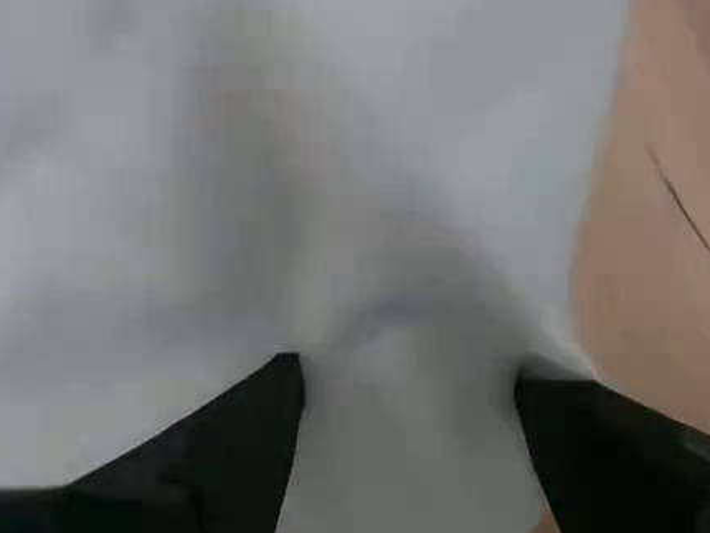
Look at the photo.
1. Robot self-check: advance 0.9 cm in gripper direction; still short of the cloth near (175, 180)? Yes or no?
yes
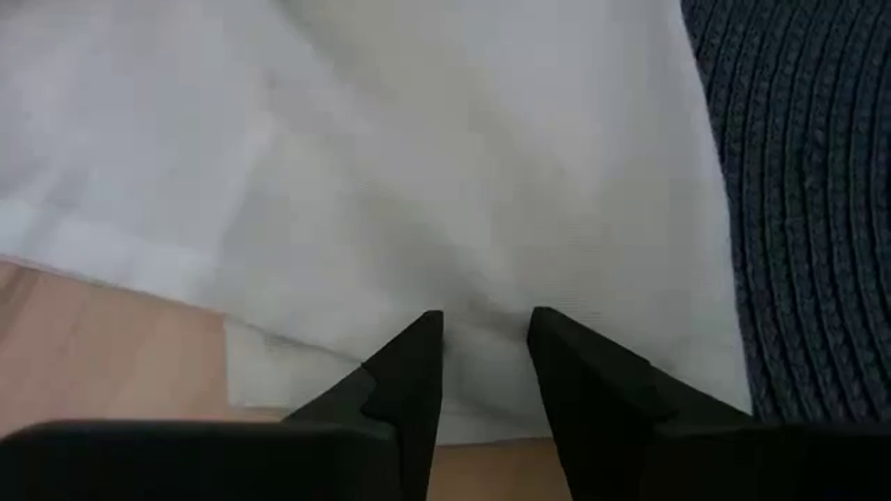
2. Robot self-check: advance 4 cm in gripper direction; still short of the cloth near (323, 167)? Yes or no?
no
